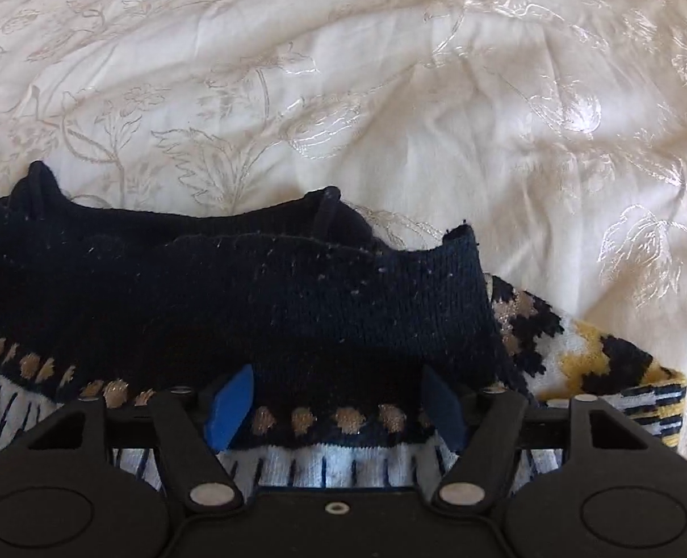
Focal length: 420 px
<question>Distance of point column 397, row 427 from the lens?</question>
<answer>Looks like 13.7cm.</answer>
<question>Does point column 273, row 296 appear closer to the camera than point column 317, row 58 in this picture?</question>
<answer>yes</answer>
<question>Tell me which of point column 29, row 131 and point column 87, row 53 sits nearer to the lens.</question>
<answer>Point column 29, row 131 is nearer the lens.</answer>
